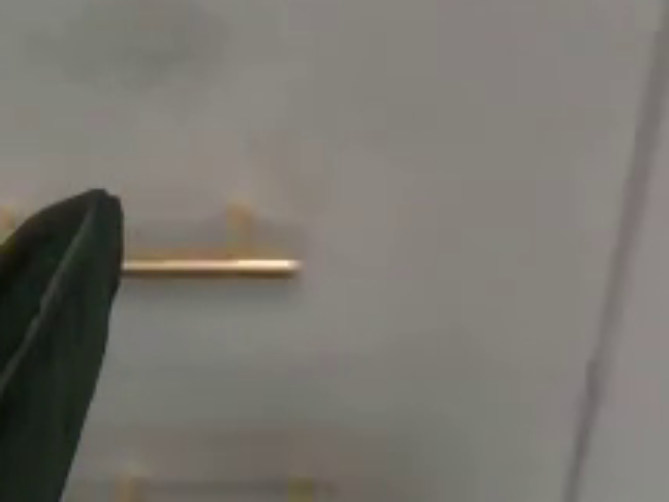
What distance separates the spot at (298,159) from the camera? Depth: 436 millimetres.
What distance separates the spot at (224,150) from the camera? Depth: 433 millimetres.
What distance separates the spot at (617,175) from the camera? Depth: 424 millimetres.
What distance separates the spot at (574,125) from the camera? Depth: 409 millimetres.
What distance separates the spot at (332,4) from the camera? Depth: 373 millimetres.
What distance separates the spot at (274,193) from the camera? Depth: 453 millimetres.
